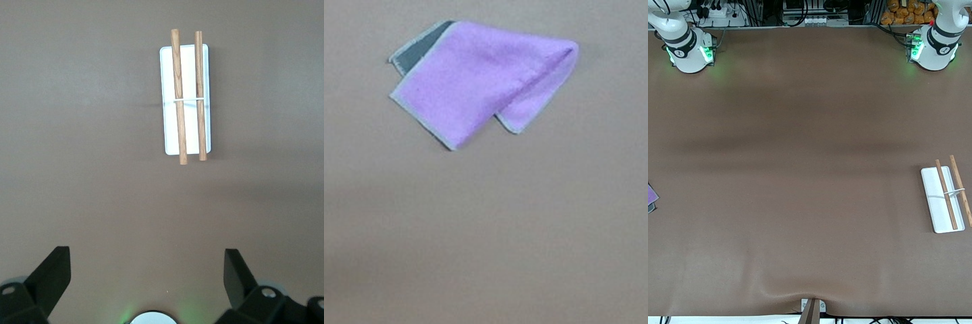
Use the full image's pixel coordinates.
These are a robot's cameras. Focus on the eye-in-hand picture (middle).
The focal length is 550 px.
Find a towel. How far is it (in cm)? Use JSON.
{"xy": [480, 82], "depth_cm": 63.0}
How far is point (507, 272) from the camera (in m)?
0.66
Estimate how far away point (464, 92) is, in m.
0.63
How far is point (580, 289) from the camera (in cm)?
66.3
